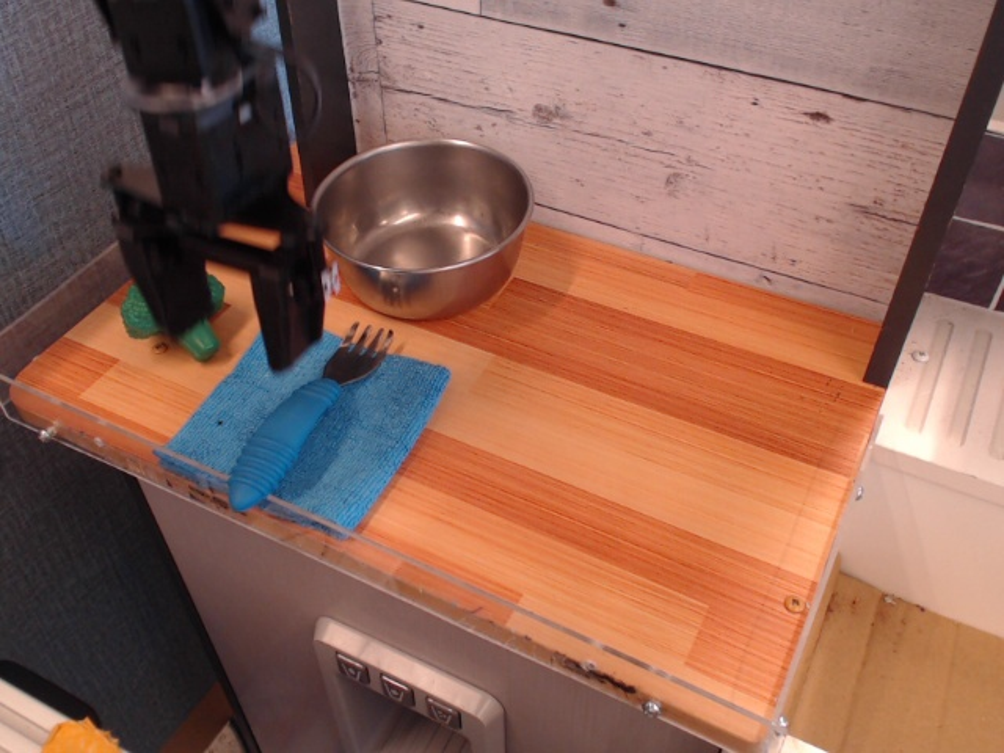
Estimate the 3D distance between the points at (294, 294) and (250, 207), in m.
0.034
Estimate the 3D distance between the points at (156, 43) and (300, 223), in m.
0.072
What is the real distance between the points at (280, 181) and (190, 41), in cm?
6.5
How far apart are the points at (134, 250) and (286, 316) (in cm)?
7.0
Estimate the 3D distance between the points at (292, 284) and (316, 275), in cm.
1.0
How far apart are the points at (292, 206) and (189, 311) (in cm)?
8.6
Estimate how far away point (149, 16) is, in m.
0.299
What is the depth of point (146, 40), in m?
0.304
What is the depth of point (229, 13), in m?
0.305
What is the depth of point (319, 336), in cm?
38.4
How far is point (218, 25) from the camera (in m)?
0.311
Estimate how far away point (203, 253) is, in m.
0.365
